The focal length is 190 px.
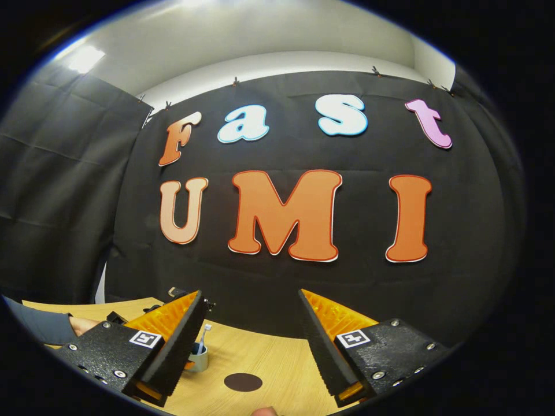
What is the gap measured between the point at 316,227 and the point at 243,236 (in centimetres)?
22.6

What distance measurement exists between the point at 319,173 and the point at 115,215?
38.59 inches

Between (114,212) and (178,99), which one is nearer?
(114,212)

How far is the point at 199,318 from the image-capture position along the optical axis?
0.106 metres

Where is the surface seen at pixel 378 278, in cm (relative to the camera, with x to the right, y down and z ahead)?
(29.6, 21.7, 43.3)

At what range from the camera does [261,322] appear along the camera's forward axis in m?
0.508

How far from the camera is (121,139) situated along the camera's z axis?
0.693 metres

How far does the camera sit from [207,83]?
2.846 feet

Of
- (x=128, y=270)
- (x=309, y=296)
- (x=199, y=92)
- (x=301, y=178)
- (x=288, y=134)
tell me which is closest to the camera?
(x=309, y=296)

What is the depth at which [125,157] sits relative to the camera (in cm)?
74.5

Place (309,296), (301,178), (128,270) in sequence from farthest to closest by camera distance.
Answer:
(128,270), (301,178), (309,296)

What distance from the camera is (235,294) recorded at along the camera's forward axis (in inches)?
21.52

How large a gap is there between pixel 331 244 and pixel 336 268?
3.22 inches

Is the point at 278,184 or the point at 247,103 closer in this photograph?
the point at 278,184

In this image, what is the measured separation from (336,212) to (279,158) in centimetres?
26.2

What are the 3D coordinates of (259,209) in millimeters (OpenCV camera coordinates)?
(-54, 5, 557)

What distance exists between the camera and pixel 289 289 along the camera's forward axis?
1.648ft

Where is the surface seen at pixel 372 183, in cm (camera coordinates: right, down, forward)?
(27.5, -8.0, 47.9)

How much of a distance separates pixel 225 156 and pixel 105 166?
2.224 feet

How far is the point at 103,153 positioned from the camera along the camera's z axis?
592 millimetres

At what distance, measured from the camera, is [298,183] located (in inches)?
21.21

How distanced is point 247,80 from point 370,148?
2.432 feet

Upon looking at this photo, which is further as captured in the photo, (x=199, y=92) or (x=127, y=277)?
(x=199, y=92)
